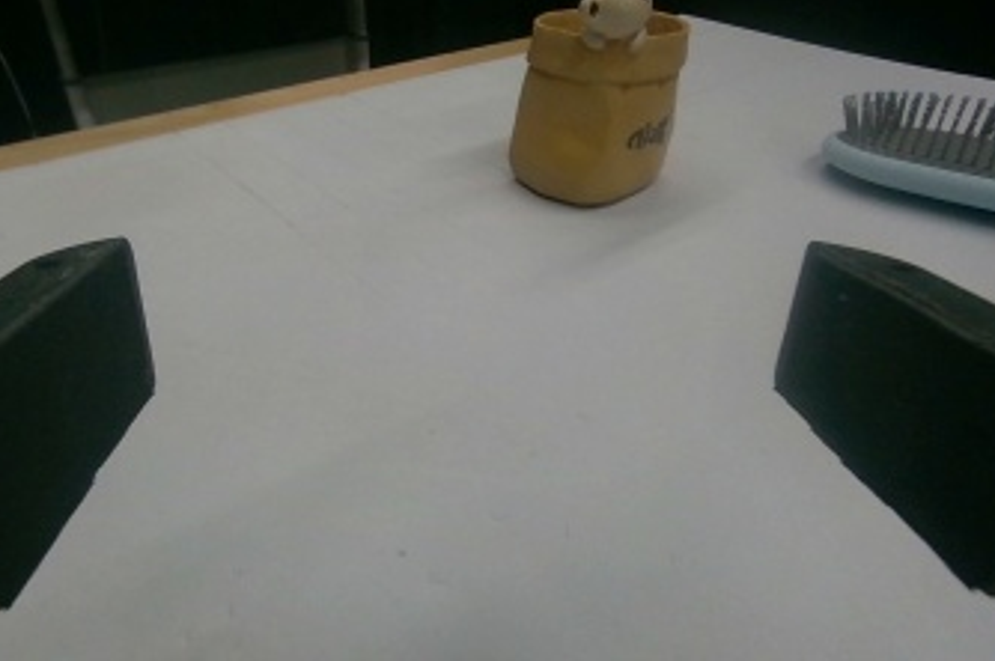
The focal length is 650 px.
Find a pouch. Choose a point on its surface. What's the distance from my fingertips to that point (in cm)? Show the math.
Where the fingertips would meet: pixel (461, 276), depth ≈ 10.8 cm
Pouch: pixel (600, 105), depth ≈ 28.8 cm
Ahead = object depth − fingertip depth = 28.8 − 10.8 = 18.0 cm
Right of the fingertips ≈ 7.0 cm
Down from the fingertips ≈ -8.4 cm
Straight-line distance = √(ahead² + right² + down²) = √(18.0² + 7.0² + (-8.4)²) = 21.1 cm
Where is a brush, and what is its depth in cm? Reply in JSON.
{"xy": [957, 156], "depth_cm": 33.0}
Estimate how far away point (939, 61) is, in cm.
106.7
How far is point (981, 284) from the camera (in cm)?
26.3
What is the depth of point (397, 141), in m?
0.389
